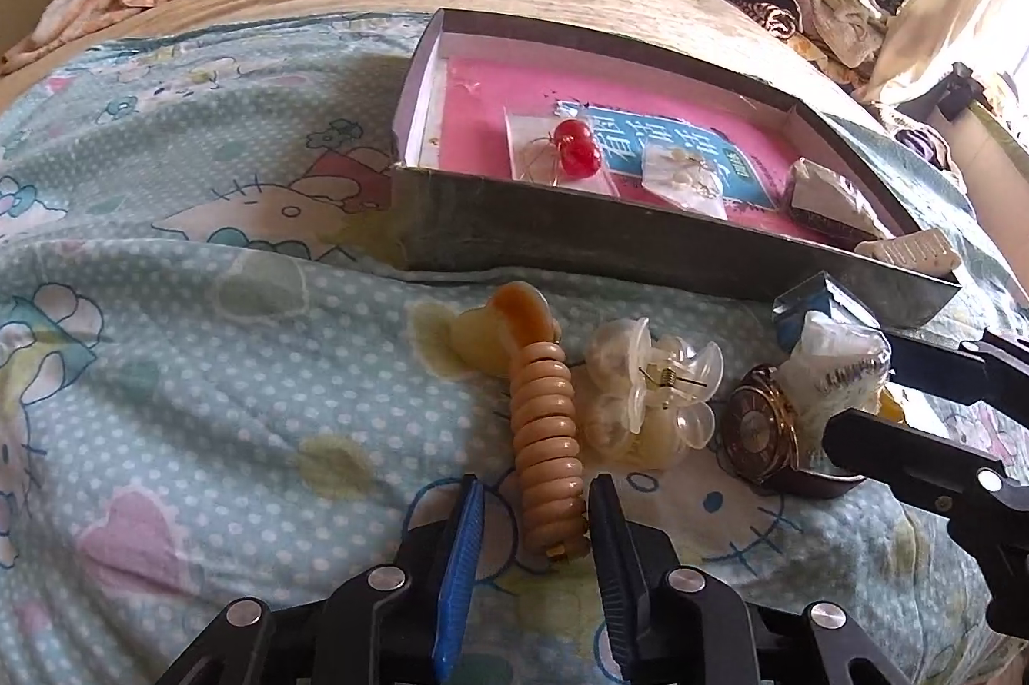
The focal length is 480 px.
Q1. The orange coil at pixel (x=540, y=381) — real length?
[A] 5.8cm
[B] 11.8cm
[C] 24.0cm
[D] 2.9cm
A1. [A] 5.8cm

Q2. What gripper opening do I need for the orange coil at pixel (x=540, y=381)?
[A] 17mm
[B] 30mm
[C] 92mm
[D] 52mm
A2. [A] 17mm

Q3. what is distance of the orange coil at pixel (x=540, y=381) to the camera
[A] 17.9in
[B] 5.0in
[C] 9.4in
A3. [B] 5.0in

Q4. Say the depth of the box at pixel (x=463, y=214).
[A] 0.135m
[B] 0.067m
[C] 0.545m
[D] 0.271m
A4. [A] 0.135m

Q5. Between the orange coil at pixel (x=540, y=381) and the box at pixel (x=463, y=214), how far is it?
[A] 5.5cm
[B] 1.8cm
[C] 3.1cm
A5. [A] 5.5cm

